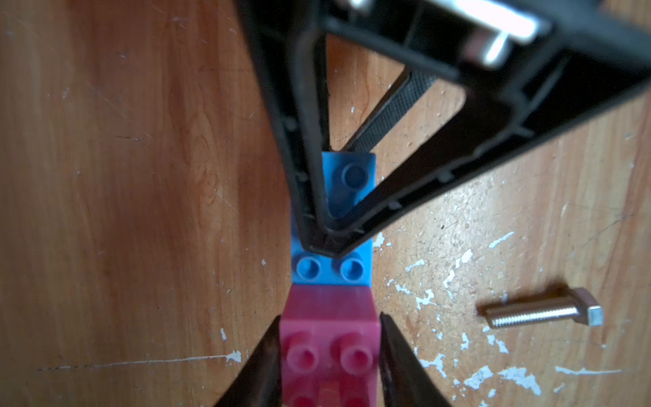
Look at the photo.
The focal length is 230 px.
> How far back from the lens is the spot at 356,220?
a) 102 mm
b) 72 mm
b)
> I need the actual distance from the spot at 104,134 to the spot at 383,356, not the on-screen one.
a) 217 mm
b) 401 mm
a)
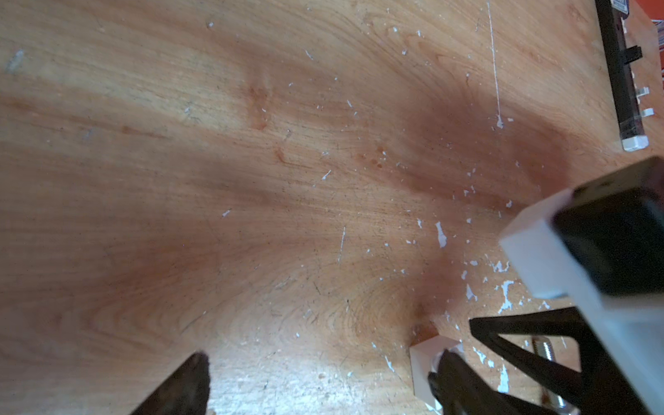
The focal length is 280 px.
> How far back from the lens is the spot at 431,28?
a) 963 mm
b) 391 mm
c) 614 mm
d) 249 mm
d)
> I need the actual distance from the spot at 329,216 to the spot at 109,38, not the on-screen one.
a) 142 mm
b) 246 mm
a)
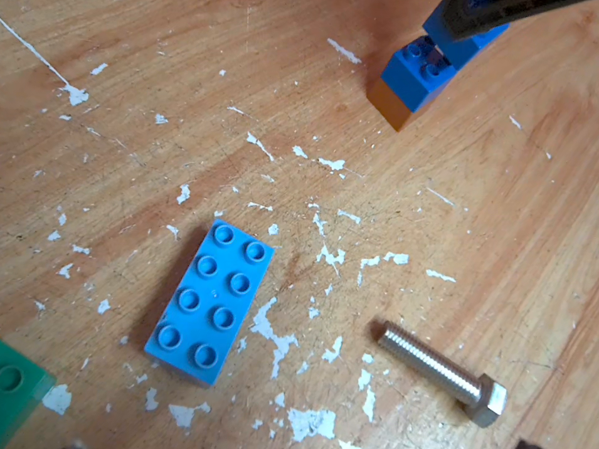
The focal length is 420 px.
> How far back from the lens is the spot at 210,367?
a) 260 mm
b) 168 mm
b)
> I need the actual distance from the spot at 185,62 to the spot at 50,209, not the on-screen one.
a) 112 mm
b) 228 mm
a)
